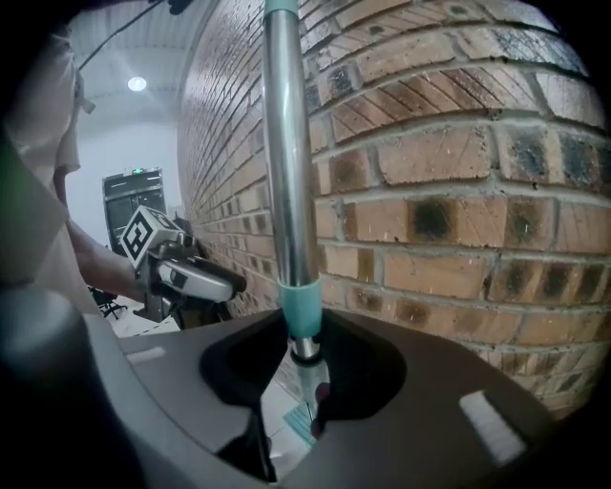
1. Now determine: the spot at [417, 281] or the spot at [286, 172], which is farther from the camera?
The spot at [417, 281] is farther.
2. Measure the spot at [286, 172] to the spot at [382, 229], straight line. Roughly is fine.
Estimated: 13 centimeters.
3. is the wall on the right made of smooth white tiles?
no, it's a brick wall in brown and orange tones.
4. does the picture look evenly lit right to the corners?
no, the corners are dark and the view has a fisheye look.
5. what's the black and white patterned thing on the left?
it's a cube with square marker patterns on it, attached to a handheld device.
